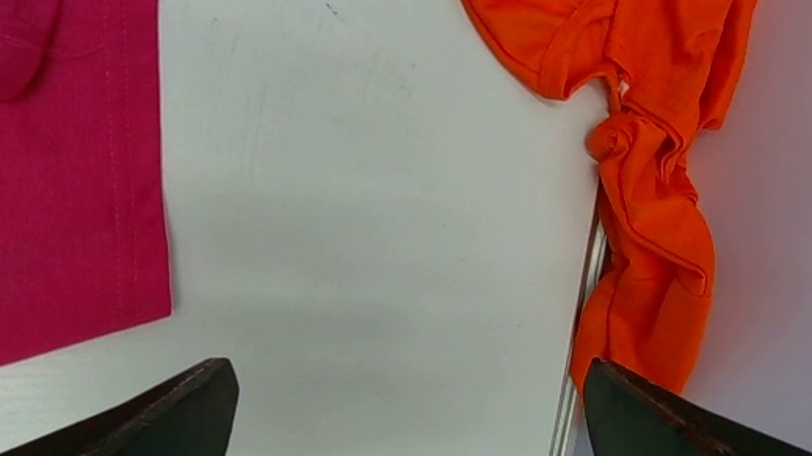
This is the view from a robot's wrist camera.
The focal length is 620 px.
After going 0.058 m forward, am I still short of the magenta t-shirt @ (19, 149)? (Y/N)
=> Y
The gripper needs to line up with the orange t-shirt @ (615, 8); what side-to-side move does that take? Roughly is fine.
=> 0.12 m right
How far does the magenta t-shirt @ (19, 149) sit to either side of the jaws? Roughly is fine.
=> 0.15 m left
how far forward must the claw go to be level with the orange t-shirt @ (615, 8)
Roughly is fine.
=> 0.26 m
